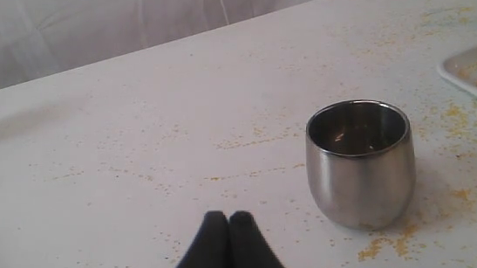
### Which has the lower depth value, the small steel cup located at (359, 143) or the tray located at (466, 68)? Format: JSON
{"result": "small steel cup"}

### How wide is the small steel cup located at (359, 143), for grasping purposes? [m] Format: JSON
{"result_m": 0.070}

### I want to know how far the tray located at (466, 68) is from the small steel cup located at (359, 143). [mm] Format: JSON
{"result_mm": 207}

